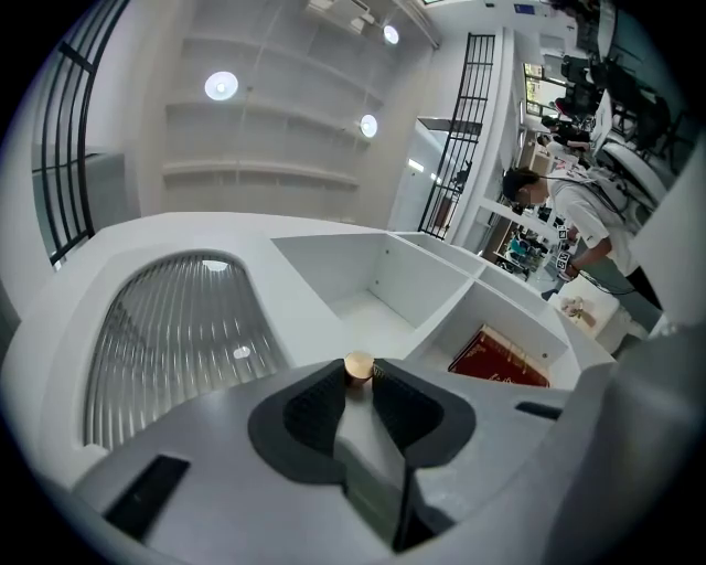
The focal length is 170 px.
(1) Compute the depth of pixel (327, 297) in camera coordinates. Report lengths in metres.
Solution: approximately 0.518 metres
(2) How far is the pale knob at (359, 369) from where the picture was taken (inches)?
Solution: approximately 4.2 inches
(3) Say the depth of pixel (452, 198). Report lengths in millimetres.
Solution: approximately 3866 millimetres
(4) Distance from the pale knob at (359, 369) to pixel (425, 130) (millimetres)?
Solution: approximately 6682 millimetres
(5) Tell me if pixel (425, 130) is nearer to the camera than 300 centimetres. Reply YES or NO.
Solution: NO
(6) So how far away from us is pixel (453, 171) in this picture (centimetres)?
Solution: approximately 373.8 centimetres
